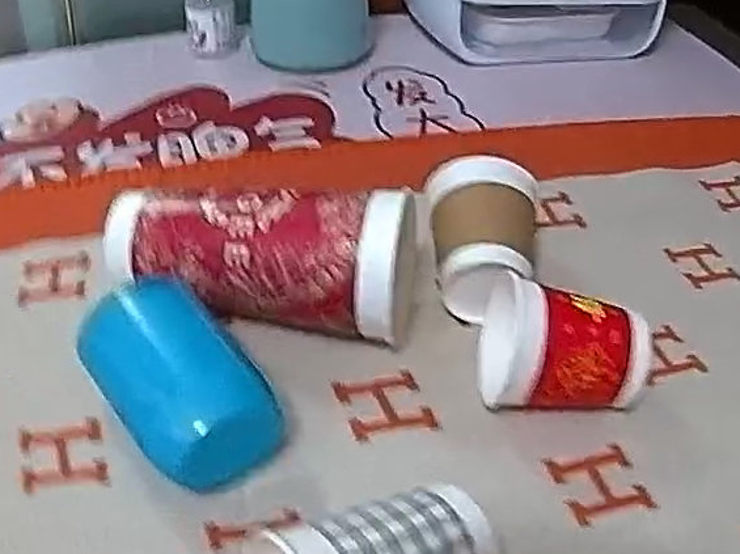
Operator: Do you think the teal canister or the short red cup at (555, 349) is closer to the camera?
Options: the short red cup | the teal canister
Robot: the short red cup
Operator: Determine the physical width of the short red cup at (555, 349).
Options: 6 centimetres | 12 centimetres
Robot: 6 centimetres
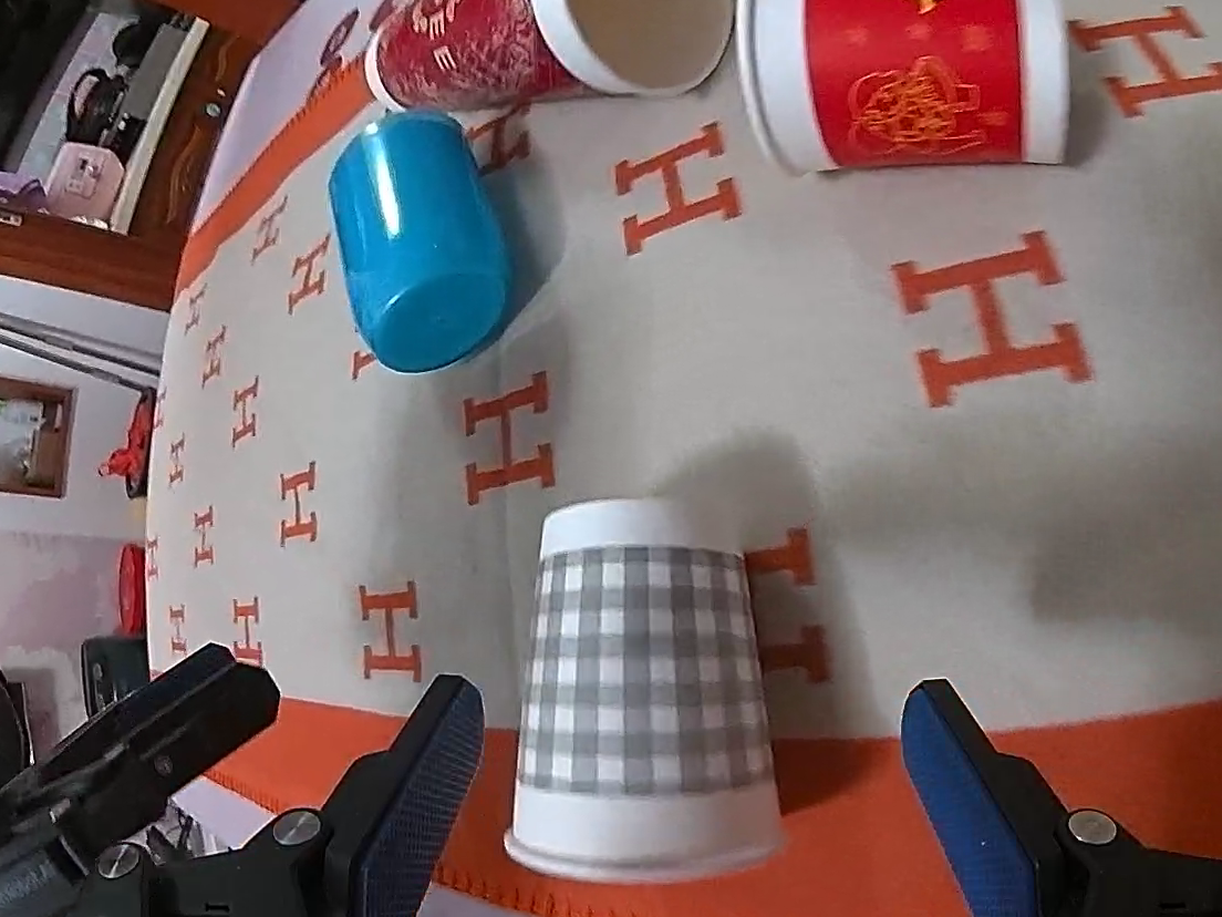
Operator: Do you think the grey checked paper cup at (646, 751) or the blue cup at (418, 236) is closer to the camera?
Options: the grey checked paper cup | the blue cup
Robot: the grey checked paper cup
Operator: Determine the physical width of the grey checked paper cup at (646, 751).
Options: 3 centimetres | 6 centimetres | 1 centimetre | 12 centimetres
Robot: 6 centimetres
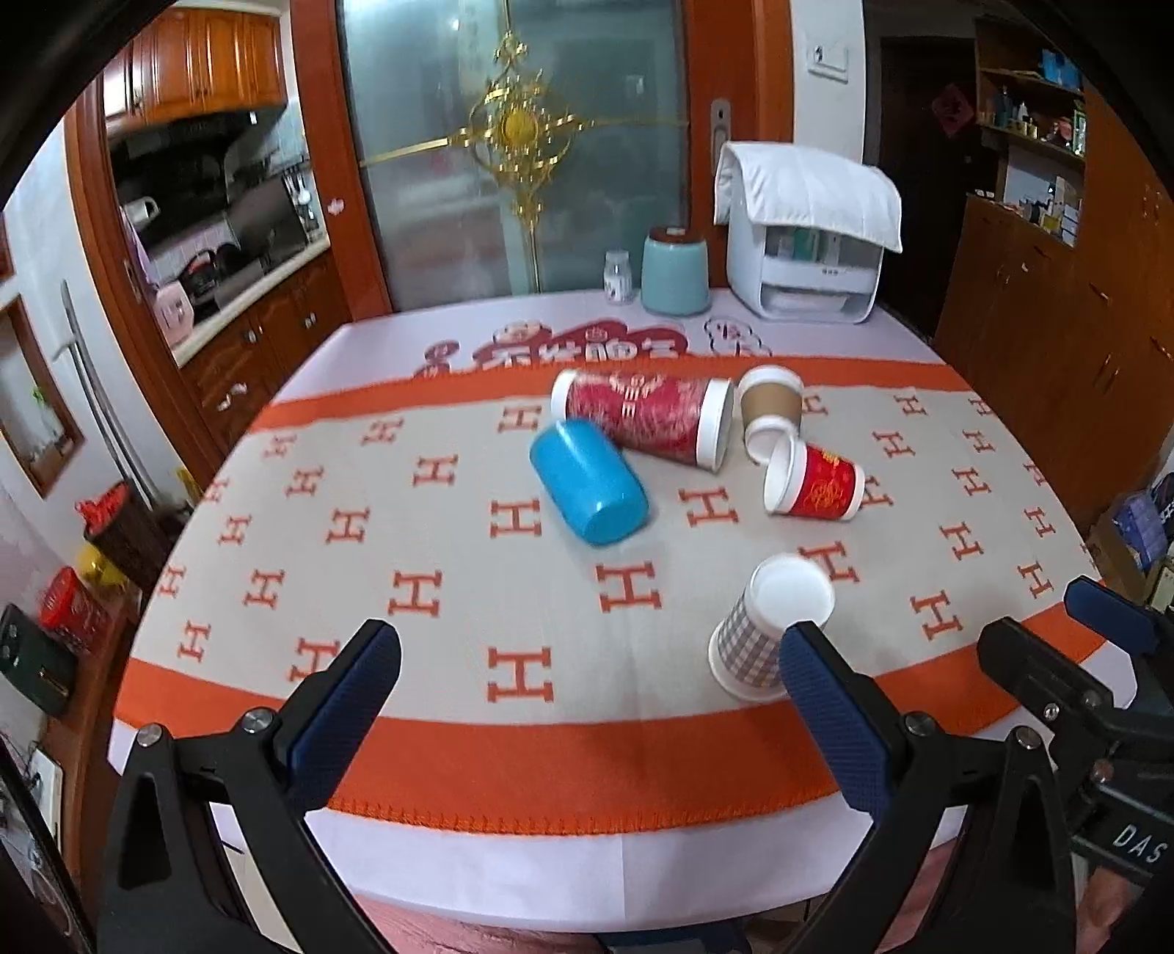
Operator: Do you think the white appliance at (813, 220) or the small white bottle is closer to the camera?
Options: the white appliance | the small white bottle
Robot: the white appliance
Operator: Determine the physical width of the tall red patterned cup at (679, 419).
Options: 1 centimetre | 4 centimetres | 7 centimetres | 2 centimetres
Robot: 7 centimetres
